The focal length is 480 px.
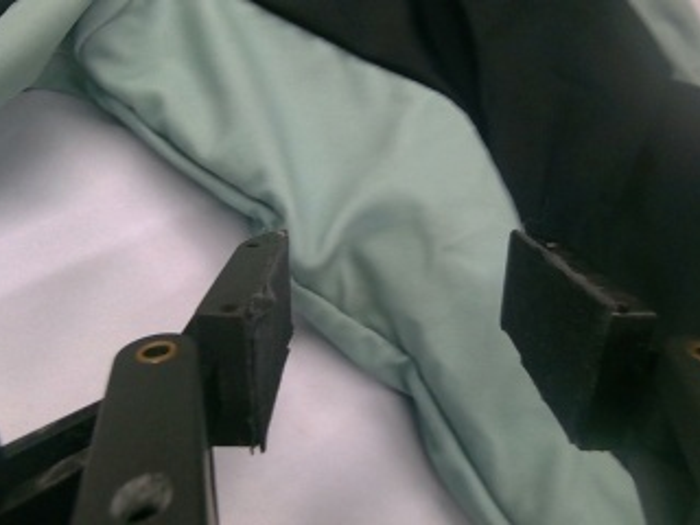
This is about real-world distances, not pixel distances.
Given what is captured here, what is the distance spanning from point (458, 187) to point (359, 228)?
0.03 m

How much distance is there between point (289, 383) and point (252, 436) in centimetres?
5.7

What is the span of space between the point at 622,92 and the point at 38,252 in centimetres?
22.4

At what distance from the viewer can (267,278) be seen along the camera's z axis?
0.08m

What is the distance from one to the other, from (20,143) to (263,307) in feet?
0.34

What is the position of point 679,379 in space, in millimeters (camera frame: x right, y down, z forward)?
(44, 16, 63)

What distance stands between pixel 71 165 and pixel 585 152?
183mm

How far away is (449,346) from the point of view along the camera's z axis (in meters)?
0.12

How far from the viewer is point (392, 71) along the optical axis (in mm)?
142

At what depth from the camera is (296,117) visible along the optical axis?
0.429ft

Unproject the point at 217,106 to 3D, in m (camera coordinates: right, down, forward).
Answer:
(-0.036, -0.042, 0.127)

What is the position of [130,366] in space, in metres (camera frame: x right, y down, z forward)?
(-0.029, 0.014, 0.062)

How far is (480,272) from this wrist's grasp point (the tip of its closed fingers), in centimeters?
2.4

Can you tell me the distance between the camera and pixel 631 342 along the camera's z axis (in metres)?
0.07

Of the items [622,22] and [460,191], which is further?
[622,22]

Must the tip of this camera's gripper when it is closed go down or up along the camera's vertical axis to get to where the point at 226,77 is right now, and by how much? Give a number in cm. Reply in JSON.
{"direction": "up", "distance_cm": 5.8}

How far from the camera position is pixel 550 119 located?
19.1 centimetres

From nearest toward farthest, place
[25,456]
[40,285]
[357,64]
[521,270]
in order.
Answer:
[25,456]
[521,270]
[40,285]
[357,64]

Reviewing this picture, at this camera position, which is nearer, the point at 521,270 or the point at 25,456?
the point at 25,456

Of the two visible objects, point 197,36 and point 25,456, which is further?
point 197,36

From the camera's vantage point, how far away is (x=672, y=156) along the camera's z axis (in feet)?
0.63

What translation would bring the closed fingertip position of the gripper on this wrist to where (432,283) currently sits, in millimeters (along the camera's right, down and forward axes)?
(11, -1, 12)

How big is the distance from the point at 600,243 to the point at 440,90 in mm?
93

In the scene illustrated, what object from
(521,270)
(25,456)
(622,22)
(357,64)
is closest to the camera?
(25,456)

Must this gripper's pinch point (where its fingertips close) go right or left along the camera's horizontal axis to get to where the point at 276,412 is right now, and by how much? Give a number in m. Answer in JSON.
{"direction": "left", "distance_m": 0.030}

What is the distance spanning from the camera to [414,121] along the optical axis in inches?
5.31

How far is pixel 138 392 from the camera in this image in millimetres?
58
